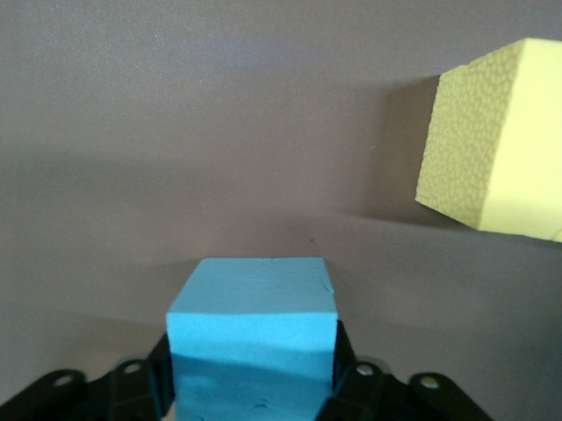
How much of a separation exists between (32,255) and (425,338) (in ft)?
0.699

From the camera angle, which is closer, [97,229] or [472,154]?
[472,154]

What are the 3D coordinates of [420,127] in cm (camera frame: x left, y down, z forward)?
(-6.5, -4.0, 15.9)

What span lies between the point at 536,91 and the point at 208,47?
128 millimetres

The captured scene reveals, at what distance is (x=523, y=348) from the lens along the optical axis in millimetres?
182

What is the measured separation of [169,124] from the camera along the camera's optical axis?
0.162 m

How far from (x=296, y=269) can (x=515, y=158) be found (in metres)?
0.096

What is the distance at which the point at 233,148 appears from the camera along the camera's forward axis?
0.536ft

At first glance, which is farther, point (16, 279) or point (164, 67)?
point (16, 279)

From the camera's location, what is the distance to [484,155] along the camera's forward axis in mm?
111

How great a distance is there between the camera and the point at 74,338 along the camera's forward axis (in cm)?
18.6

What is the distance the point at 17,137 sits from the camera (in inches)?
6.46

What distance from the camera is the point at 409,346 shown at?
0.602 ft

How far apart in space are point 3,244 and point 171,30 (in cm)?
14.0

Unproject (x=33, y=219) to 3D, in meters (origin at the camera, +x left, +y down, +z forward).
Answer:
(0.128, 0.004, 0.173)

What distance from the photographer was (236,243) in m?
0.173

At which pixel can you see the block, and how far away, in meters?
(253, 329), 0.118 meters

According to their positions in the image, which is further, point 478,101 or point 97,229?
point 97,229
